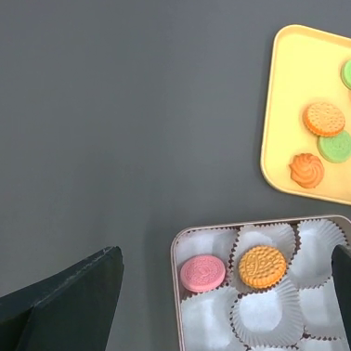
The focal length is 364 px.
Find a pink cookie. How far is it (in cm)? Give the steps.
Position in the image: (202, 273)
Edges: (181, 277), (225, 268)
Span in the image = sqrt((225 - 181)^2 + (277 - 268)^2) = 45 px
True span ≈ 4.4 cm
Depth = focal length * true span / span in the image = 364 * 4.4 / 45 = 35.6 cm
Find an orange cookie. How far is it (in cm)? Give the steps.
Position in the image: (262, 267)
Edges: (244, 283), (278, 250)
Span in the image = sqrt((278 - 244)^2 + (283 - 250)^2) = 47 px
True span ≈ 4.9 cm
Depth = focal length * true span / span in the image = 364 * 4.9 / 47 = 37.9 cm
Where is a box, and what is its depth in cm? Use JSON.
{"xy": [209, 327], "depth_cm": 36.4}
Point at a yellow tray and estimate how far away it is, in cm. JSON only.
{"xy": [312, 60], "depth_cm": 45.6}
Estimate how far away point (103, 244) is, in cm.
36.7
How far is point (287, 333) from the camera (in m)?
0.36
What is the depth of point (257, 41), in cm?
44.8
